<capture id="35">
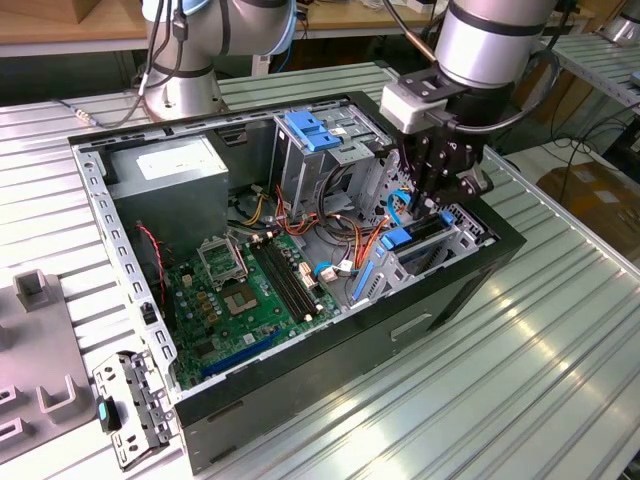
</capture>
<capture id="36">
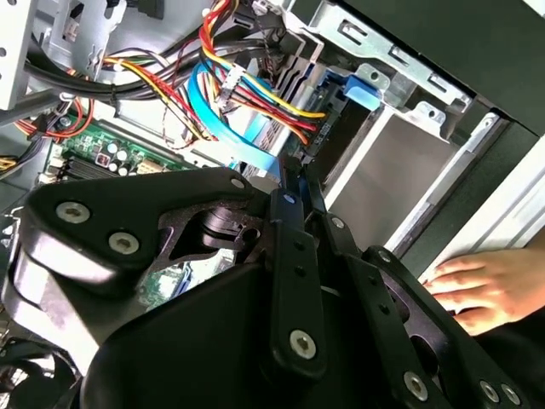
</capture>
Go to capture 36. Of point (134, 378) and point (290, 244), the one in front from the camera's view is point (134, 378).
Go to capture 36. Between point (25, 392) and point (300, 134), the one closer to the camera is point (300, 134).
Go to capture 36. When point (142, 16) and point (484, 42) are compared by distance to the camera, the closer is point (484, 42).
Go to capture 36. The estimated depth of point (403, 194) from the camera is 22.5 centimetres.
